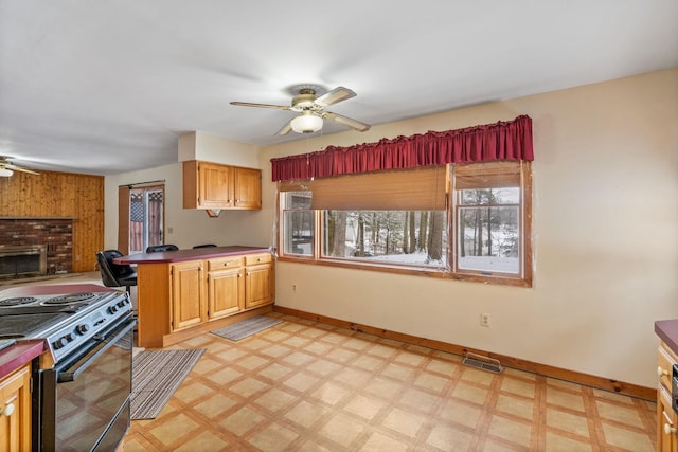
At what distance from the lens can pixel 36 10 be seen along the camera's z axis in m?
1.61

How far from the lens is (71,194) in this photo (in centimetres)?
711

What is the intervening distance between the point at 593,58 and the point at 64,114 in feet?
15.2

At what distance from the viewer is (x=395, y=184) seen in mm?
3428

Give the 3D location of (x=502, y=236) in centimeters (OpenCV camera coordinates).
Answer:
(153, 10, 297)

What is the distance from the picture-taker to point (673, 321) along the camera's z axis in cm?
149

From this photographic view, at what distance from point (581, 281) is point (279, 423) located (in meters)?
2.55

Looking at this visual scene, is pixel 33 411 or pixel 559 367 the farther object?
pixel 559 367

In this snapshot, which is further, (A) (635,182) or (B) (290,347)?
(B) (290,347)

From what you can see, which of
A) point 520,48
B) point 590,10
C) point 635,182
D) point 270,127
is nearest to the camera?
point 590,10

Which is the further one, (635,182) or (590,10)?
(635,182)

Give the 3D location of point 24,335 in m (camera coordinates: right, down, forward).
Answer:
(-1.16, 0.40, 1.17)

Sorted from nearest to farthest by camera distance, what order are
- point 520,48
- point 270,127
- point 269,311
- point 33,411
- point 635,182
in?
point 33,411
point 520,48
point 635,182
point 270,127
point 269,311

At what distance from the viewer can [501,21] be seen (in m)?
1.74

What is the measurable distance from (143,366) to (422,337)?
105 inches

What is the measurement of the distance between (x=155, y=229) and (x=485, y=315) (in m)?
6.48

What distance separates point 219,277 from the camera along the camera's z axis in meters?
3.84

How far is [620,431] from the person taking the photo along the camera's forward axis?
2.01 m

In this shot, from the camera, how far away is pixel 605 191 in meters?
2.49

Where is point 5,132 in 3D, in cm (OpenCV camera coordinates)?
(-404, -113, 385)

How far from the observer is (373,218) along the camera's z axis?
3.87 metres

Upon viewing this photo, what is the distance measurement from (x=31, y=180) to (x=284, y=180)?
237 inches

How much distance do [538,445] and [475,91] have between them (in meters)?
2.56
